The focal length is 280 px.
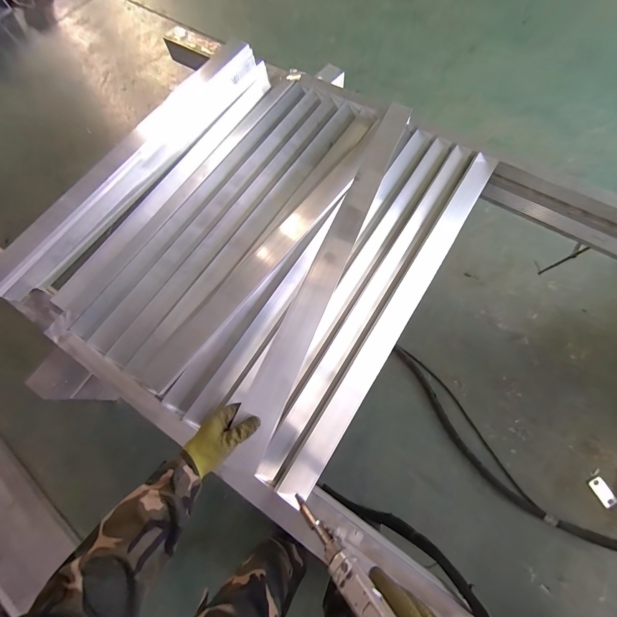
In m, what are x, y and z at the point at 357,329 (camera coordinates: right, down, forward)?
(0.141, 0.061, 0.810)

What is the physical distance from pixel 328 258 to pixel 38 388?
99.0 centimetres

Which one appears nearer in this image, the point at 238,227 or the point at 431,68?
the point at 238,227

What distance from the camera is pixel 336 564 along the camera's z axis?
36.9 centimetres

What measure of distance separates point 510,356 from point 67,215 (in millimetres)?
1672

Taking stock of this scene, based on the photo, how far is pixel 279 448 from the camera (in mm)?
716

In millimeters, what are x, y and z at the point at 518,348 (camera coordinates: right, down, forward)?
(888, 168, 1176)

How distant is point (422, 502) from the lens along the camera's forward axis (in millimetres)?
1019

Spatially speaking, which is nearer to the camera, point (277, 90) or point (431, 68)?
point (277, 90)

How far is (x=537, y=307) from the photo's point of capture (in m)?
1.238

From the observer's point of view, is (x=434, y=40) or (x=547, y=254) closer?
(x=547, y=254)

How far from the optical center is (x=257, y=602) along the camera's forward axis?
1.763 feet

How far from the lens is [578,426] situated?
3.487ft

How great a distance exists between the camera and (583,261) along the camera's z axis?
1.202 metres

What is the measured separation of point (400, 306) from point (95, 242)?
3.393ft

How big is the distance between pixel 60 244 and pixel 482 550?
173.6 cm

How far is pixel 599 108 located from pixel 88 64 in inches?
131.12

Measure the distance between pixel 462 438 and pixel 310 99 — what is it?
145.9 centimetres

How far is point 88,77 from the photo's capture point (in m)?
1.861

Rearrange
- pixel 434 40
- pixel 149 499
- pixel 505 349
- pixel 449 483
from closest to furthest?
pixel 149 499 < pixel 449 483 < pixel 505 349 < pixel 434 40

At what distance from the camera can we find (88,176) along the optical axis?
34.17 inches

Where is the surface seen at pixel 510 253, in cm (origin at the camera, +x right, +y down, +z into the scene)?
(94.1, -25.4, 129.6)

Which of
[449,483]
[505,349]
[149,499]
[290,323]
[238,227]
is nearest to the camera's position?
[149,499]
